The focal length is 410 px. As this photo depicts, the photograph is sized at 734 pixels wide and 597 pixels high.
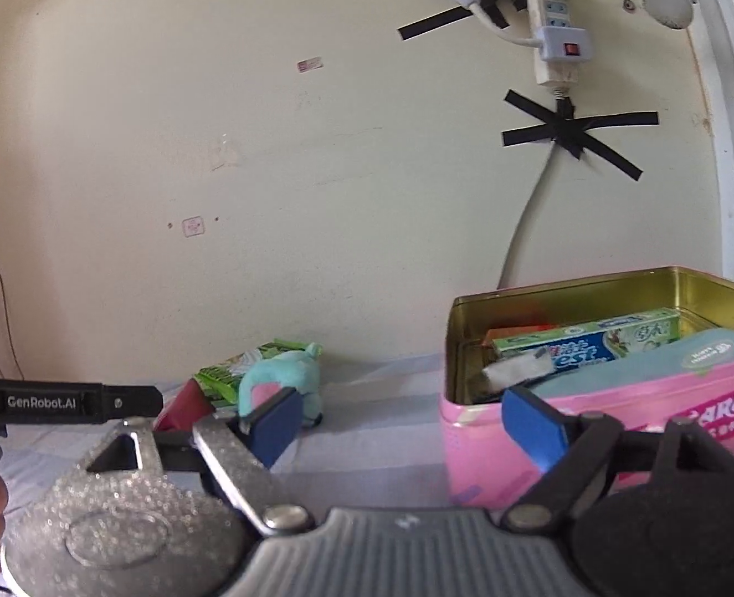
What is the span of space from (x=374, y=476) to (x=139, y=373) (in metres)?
0.48

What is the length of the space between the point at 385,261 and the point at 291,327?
0.484 ft

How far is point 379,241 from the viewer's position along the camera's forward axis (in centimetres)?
48.5

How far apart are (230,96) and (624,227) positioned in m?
0.53

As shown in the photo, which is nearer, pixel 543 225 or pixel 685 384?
pixel 685 384

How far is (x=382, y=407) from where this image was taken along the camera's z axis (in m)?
0.37

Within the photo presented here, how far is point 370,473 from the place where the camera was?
0.27 meters

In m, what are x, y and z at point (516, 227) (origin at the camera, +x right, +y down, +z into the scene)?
(0.176, -0.085, 0.461)

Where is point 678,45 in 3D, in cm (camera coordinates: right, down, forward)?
(43.2, -36.3, 37.0)

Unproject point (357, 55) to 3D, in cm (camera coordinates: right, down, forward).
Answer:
(-1.7, -29.5, 43.7)

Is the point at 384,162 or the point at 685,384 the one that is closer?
the point at 685,384

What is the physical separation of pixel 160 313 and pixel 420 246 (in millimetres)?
378

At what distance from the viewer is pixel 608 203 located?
0.44 metres

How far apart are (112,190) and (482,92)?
53.0 centimetres

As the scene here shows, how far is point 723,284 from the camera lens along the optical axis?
0.30 m

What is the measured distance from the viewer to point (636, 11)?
37.0cm

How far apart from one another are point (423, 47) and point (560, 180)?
9.16 inches

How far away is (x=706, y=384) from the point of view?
0.516 feet

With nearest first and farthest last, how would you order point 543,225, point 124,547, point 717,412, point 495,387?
point 124,547
point 717,412
point 495,387
point 543,225

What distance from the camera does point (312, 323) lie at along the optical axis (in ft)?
1.70

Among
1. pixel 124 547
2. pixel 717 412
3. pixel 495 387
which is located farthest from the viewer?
pixel 495 387

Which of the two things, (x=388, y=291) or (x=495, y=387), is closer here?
(x=495, y=387)

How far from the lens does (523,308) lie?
45.8 centimetres
